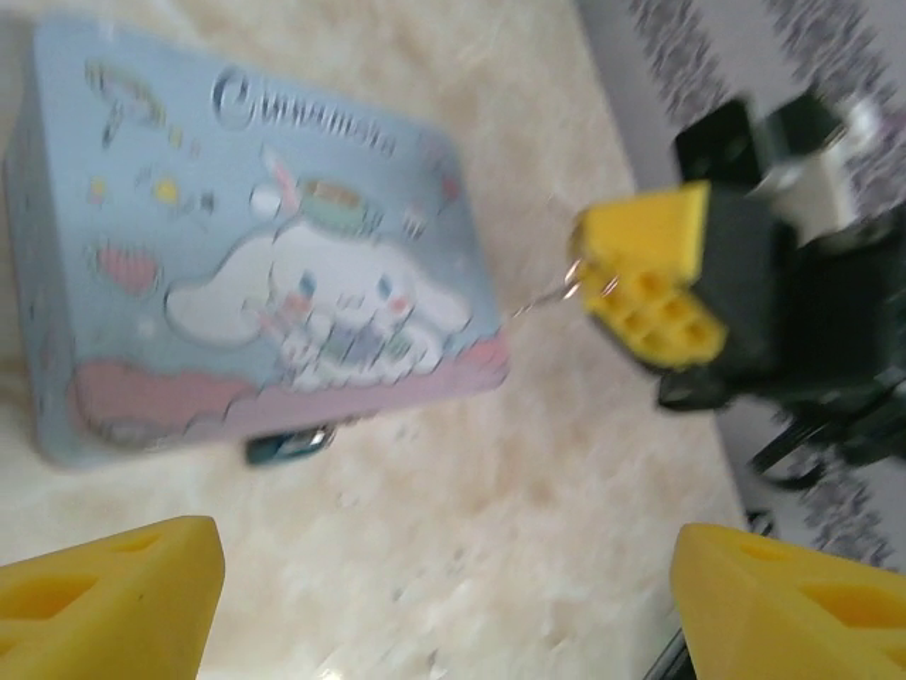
(1) To approach the small teal padlock at pixel (290, 446) from its side facing away from the gripper, should you come in from the right or left, in the camera's view?
Solution: left
(2) Say someone nudges the small teal padlock at pixel (290, 446) straight toward the middle of the picture. Would it slide right or left?
Solution: right
